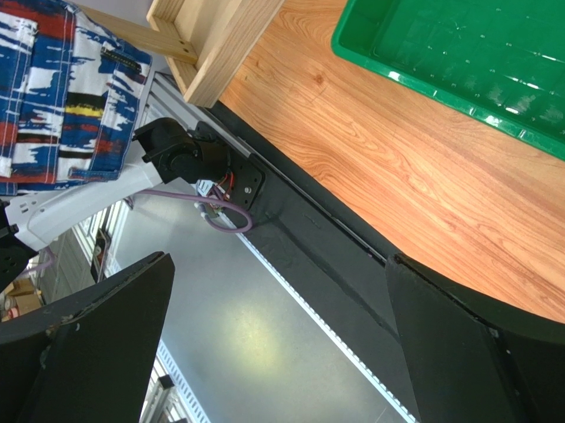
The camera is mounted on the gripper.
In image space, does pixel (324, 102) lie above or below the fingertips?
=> above
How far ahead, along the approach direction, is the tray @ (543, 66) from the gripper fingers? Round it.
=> approx. 9in
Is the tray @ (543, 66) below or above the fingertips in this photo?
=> above
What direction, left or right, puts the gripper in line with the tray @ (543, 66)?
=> right
